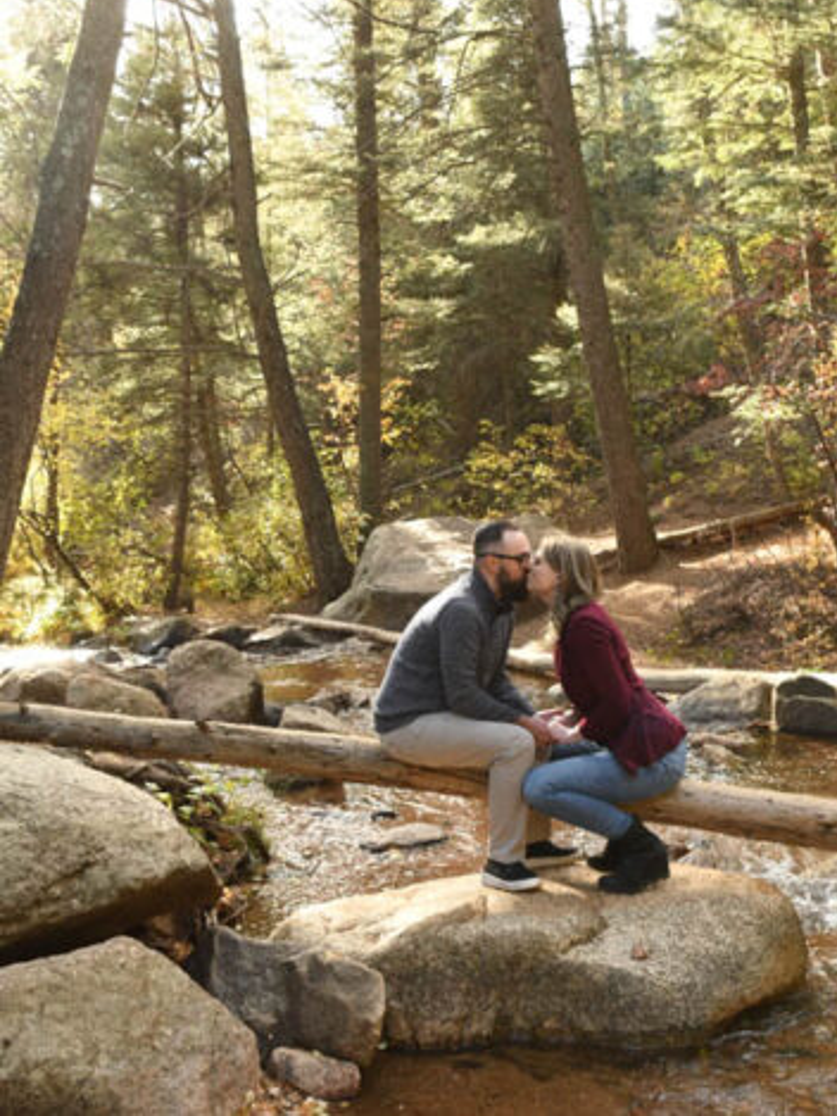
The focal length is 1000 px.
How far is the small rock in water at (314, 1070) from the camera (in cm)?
376.8
